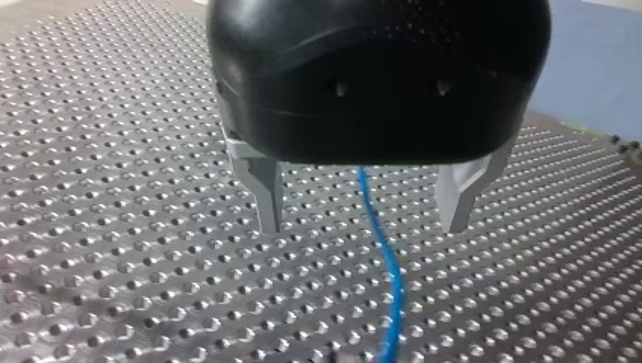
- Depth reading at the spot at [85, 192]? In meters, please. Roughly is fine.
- 0.32 meters.
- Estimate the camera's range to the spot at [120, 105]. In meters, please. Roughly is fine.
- 0.42 meters.
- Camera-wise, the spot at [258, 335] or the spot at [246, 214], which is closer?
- The spot at [258, 335].
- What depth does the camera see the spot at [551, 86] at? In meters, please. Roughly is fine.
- 0.92 meters.
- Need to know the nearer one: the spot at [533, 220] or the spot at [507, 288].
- The spot at [507, 288].
